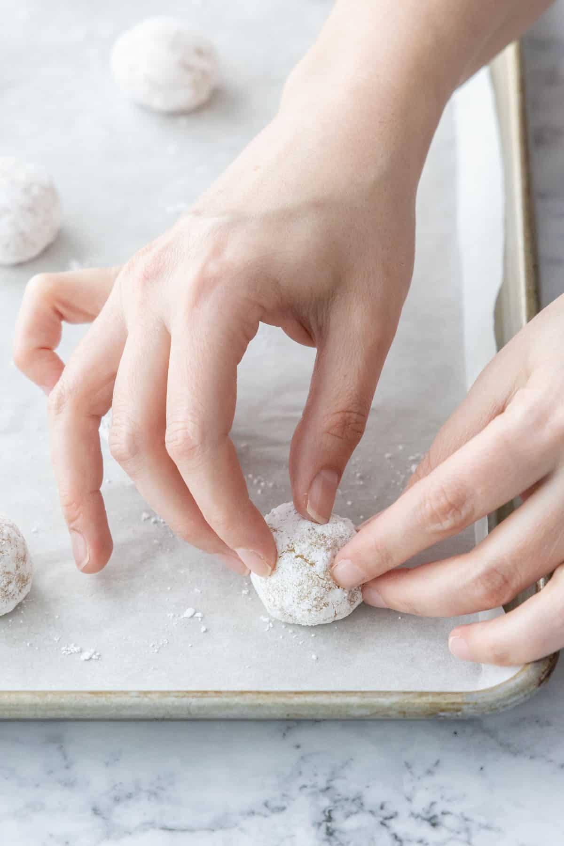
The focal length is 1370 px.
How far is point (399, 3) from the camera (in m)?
0.47
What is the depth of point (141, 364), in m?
0.41
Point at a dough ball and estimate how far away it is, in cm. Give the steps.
Position in the image: (306, 570)
Opposite edges: (291, 503), (309, 625)
Size in the image = √((309 - 291)² + (625 - 503)²) = 123 px
Real size ≈ 3.8 cm
Depth = focal length × real size / size in the image = 1370 × 3.8 / 123 = 42.3 cm
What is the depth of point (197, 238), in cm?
41.4
